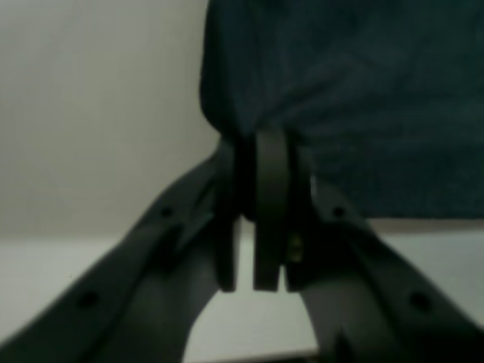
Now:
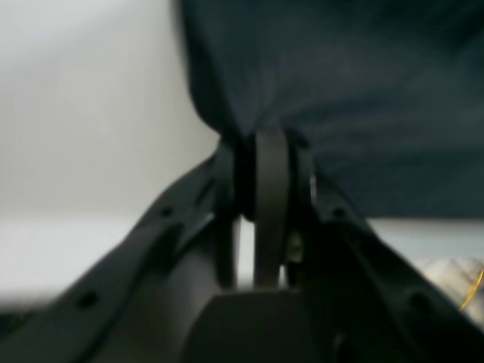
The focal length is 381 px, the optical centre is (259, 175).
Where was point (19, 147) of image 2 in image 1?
[3, 261]
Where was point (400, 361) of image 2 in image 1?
on the gripper
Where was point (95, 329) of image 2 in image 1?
on the gripper
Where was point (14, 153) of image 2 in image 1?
out of view
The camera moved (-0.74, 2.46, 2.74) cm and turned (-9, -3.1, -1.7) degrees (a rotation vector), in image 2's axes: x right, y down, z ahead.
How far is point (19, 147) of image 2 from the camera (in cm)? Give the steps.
In image 1: (3, 261)
Lens distortion: small
Without the rotation = (3, 261) rotated by (9, 3.1, 1.7) degrees = (35, 191)
Parallax in y = 191 − 147 = 44 px
Pixels from centre = 191 − 175 = 16 px
Depth = (focal length × move down − pixels from centre × move ahead) / parallax = (381 × 2.46 − 16 × 2.74) / 44 = (937.26 − 43.84) / 44 = 893.42 / 44 = 20.3 cm
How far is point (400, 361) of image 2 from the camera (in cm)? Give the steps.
In image 1: it moves with the camera, so can't triangulate
Depth ≈ 5.5 cm
